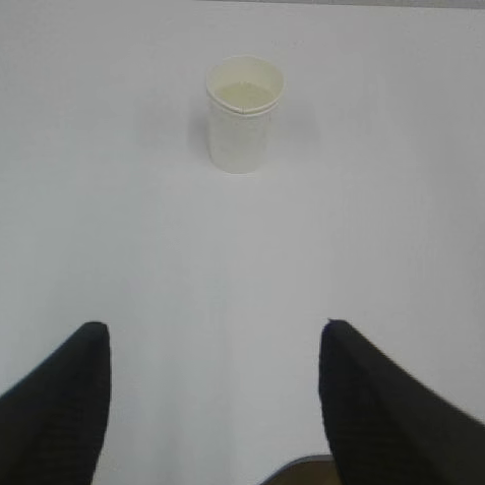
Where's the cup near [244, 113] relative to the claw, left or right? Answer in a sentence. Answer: To center on the cup near [244, 113], the arm must translate right.
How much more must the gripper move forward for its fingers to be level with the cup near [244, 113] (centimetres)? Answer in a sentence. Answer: Moving straight along its axis, the tool tip reaches the level of the cup near [244, 113] after 30.7 centimetres.
